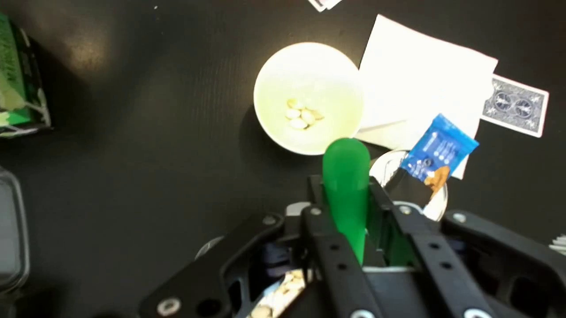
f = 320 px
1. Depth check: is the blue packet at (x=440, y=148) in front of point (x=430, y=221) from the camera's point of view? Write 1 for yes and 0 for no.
0
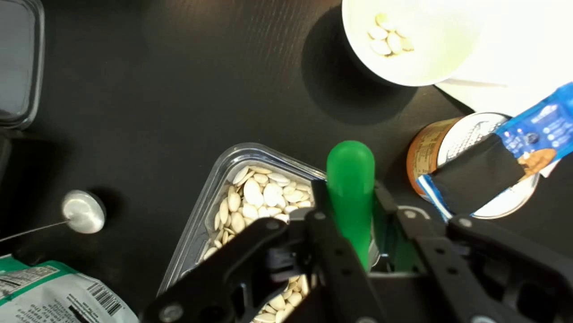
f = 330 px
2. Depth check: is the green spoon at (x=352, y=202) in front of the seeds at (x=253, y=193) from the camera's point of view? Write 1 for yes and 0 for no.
1
